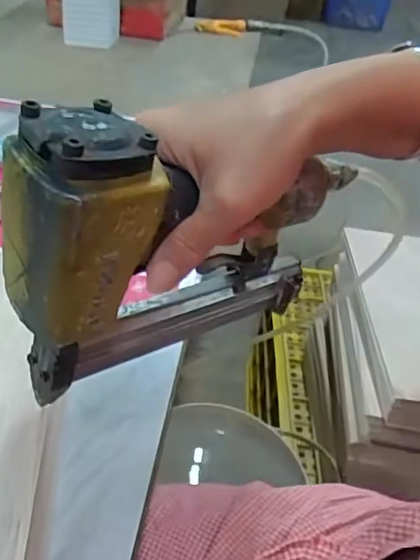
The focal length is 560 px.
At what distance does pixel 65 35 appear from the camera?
1.254 meters

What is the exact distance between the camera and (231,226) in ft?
0.914

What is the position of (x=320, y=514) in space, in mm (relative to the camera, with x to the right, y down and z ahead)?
(87, 186, 470)

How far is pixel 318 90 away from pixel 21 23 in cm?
133.0

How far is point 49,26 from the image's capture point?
133.0 cm

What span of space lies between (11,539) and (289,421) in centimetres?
74.6

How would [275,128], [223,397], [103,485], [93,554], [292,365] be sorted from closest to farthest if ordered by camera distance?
[275,128] → [93,554] → [103,485] → [292,365] → [223,397]

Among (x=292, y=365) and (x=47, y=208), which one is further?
(x=292, y=365)

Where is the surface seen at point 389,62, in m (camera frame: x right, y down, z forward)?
(0.094, -0.115, 0.298)

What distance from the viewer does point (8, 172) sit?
0.766ft

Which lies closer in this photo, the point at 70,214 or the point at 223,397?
the point at 70,214

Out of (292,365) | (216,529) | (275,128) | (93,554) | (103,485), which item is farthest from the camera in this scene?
(292,365)

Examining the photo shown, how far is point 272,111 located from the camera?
27.4 cm

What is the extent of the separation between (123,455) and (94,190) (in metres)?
0.263

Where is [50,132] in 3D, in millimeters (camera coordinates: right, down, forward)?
(-62, -57, 212)

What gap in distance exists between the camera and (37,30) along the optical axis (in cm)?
132.9

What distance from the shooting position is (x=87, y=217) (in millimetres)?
221

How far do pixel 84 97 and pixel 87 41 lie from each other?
144mm

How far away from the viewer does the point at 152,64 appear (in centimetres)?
114.2

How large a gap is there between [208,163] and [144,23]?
1193mm

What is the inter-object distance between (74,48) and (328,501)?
113.5 cm

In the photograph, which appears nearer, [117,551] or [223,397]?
[117,551]

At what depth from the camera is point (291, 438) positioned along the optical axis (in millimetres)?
867
